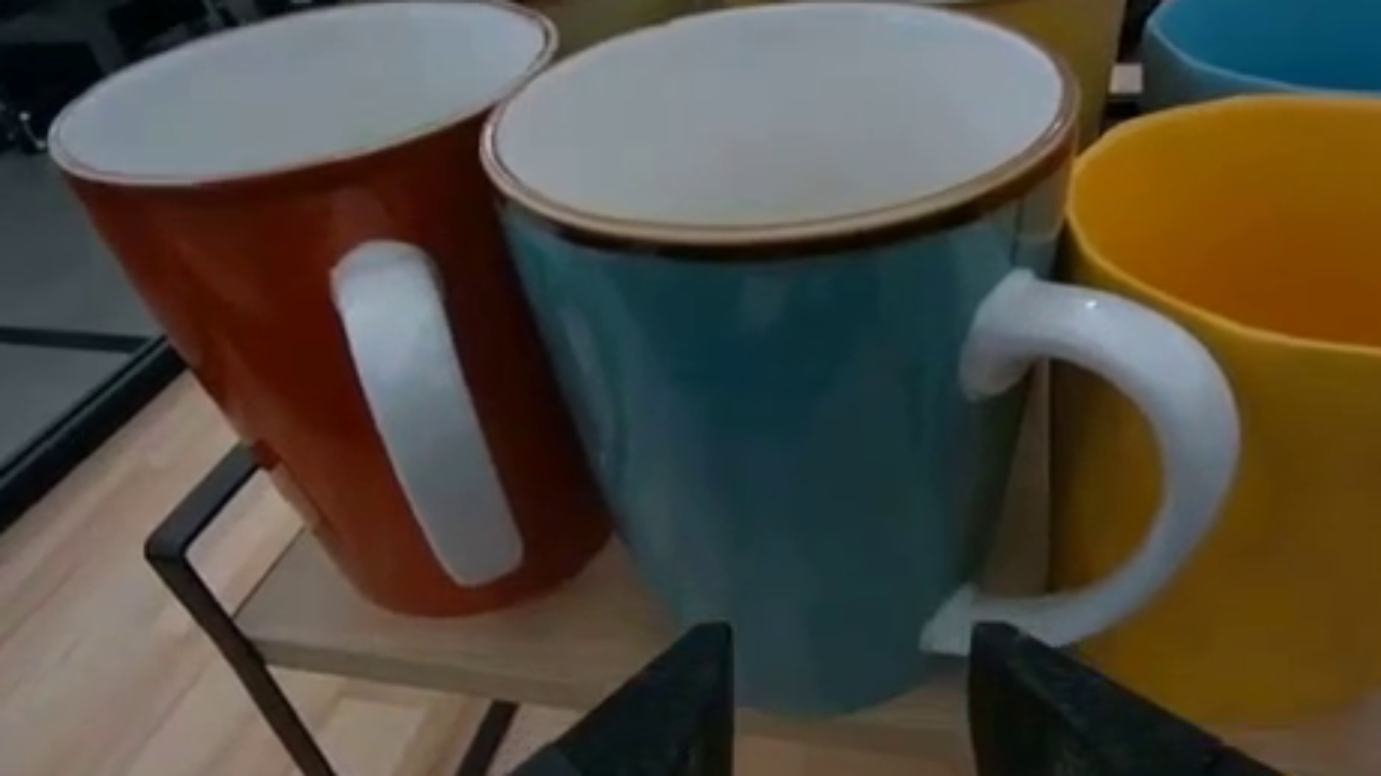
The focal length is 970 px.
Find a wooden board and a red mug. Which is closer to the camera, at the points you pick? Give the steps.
Wooden board: at (594, 639), depth ~ 23.1 cm
Red mug: at (378, 316), depth ~ 14.8 cm
Depths: 14.8 < 23.1
Closer: red mug
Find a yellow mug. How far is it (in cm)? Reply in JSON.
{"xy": [1340, 402], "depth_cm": 12.8}
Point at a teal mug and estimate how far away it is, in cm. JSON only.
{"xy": [768, 346], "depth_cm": 13.4}
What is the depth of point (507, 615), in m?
0.24
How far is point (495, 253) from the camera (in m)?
0.17
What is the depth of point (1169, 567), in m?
0.14
